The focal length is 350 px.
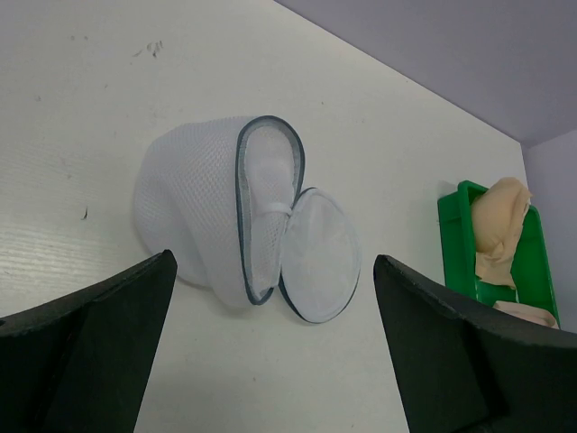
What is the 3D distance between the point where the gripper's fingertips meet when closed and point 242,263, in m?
0.143

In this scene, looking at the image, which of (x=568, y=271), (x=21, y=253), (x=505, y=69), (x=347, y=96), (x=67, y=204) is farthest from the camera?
(x=568, y=271)

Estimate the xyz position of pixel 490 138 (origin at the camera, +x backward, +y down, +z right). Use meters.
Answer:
(-0.794, -0.182, 0.462)

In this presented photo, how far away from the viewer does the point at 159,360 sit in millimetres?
339

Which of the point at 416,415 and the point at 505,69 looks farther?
the point at 505,69

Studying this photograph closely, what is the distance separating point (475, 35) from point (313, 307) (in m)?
0.516

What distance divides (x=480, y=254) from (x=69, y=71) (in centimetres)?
58.8

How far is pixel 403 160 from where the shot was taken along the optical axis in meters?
0.609

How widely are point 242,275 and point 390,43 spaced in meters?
0.514

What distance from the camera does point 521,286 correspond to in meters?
0.676

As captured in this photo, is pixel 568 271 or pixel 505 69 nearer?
pixel 505 69

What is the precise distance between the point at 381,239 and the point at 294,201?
0.661 feet

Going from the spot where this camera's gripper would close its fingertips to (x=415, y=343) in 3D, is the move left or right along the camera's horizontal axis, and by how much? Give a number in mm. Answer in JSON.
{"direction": "right", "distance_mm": 44}

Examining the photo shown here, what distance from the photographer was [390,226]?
0.553 metres

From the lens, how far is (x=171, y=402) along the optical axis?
1.103 feet

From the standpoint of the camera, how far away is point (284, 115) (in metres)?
0.495

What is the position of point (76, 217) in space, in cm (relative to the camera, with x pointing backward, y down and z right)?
(-33.1, -0.1, -20.0)

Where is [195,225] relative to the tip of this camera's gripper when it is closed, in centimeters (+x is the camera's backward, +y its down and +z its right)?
(-14.8, -1.2, -7.2)

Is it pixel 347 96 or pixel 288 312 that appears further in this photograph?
pixel 347 96

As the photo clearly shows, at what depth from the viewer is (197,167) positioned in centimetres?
28.9

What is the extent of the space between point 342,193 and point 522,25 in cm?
39.8

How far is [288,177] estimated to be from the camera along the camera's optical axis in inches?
15.46

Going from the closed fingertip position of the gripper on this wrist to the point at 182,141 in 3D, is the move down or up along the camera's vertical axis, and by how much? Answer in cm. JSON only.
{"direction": "up", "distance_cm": 8.6}

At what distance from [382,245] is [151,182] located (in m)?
0.352

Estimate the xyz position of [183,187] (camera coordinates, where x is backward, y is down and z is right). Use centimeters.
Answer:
(-29.6, -2.7, -8.7)

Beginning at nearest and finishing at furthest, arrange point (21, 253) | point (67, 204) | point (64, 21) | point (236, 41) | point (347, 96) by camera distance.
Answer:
1. point (21, 253)
2. point (67, 204)
3. point (64, 21)
4. point (236, 41)
5. point (347, 96)

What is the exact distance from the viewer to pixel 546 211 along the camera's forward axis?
82.6 cm
